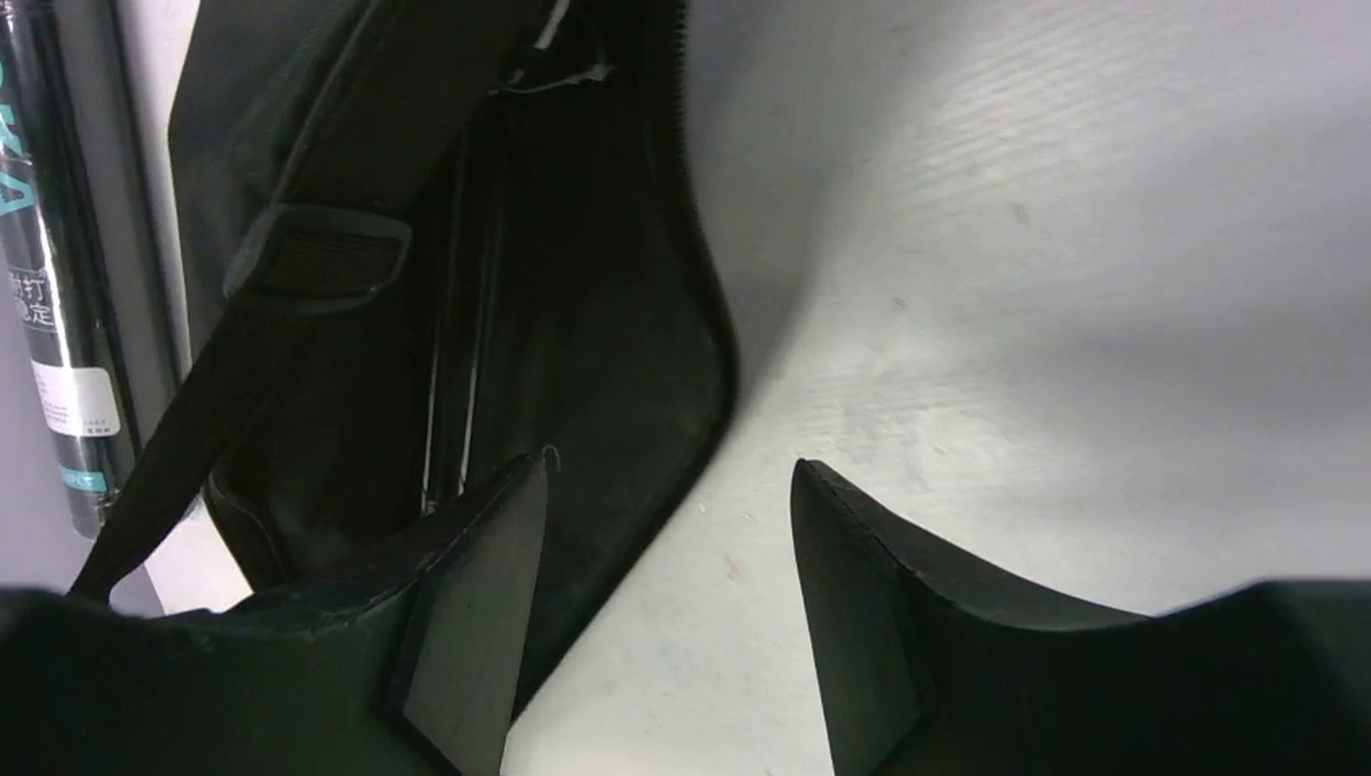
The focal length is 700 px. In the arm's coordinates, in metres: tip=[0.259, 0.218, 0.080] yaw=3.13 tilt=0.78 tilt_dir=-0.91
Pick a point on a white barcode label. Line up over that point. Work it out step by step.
White barcode label: at (73, 387)
Going straight down, the gripper lands at: (807, 381)
Gap right in the image ≈ -0.414 m
Gap up in the image ≈ -0.054 m
Image right, in the arm's axes = (cos(yaw), sin(yaw)) = (cos(3.13), sin(3.13)) = (-1.000, 0.012)
Image up, in the arm's axes = (-sin(yaw), cos(yaw)) = (-0.012, -1.000)
Move = gap right × image right + gap up × image up = -0.414 × (-1.000, 0.012) + (-0.054) × (-0.012, -1.000) = (0.415, 0.049) m
Goal = tip + move = (0.259, 0.218) + (0.415, 0.049) = (0.674, 0.267) m
Distance to move = √(0.415² + 0.049²) = 0.418 m
Lined up to begin with (within 0.02 m)? 0.418 ≥ 0.02, so no
